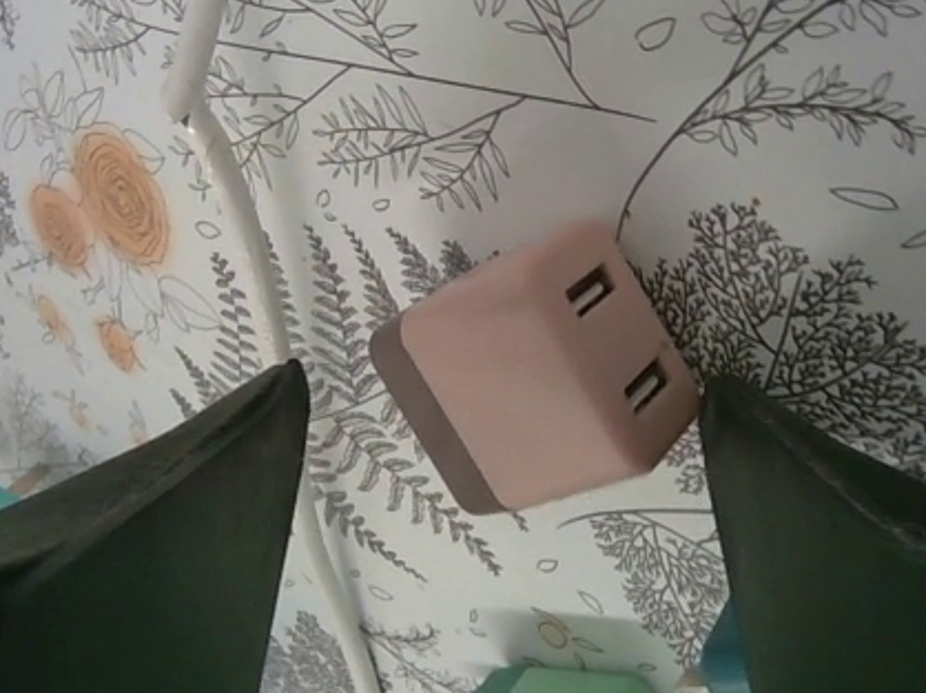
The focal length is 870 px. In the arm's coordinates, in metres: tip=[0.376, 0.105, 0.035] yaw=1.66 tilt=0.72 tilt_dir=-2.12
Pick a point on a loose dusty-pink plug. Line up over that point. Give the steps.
Loose dusty-pink plug: at (532, 359)
Going straight down, the gripper lands at: (503, 389)
Error right in the picture: about 0.009 m
Error up in the picture: about 0.012 m
Picture right, in the arm's axes = (cos(yaw), sin(yaw)) = (cos(1.66), sin(1.66)) = (-0.089, 0.996)
Picture up, in the arm's axes = (-sin(yaw), cos(yaw)) = (-0.996, -0.089)
Move = error right * picture right + error up * picture up = 0.009 * (-0.089, 0.996) + 0.012 * (-0.996, -0.089) = (-0.013, 0.008) m
New position = tip + move = (0.376, 0.105) + (-0.013, 0.008) = (0.363, 0.113) m
Length of the move = sqrt((-0.013)^2 + 0.008^2) = 0.015 m
Already lined up (within 0.02 m)? 0.015 < 0.02, so yes
